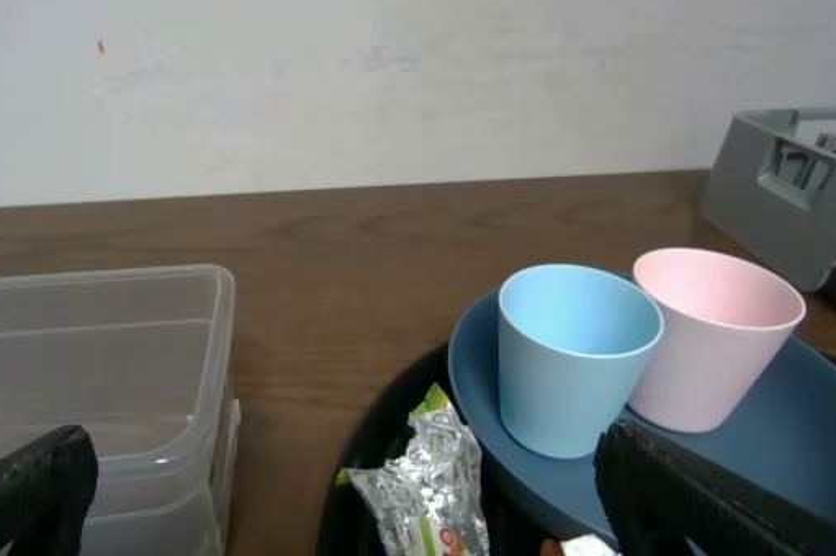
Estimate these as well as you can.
forward distance from the gripper tips along the approach axis to the round black tray at pixel <349, 517> (cm)	10.5
fingers to the dark-blue plate at pixel <789, 440> forward along the gripper's axis (cm)	13.5
the round black tray at pixel <349, 517> vertical displacement from end effector boresight, wrist camera (cm)	15.1 down
the dark-blue plate at pixel <789, 440> left/right from fingers (cm)	23.0 right
